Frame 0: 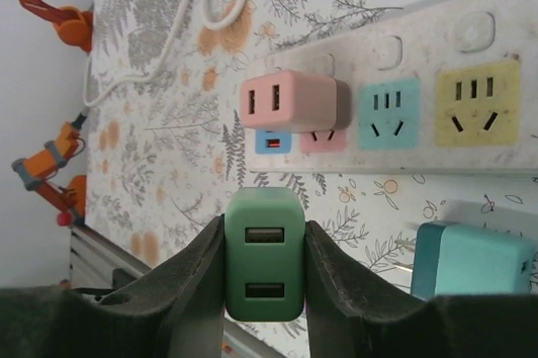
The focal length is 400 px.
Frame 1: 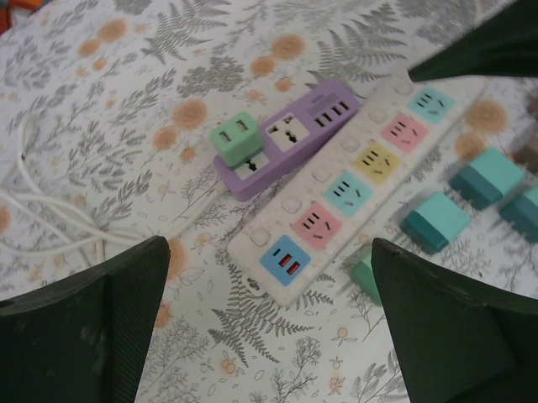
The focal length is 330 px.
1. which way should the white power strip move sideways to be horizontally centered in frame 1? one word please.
left
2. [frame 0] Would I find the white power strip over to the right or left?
right
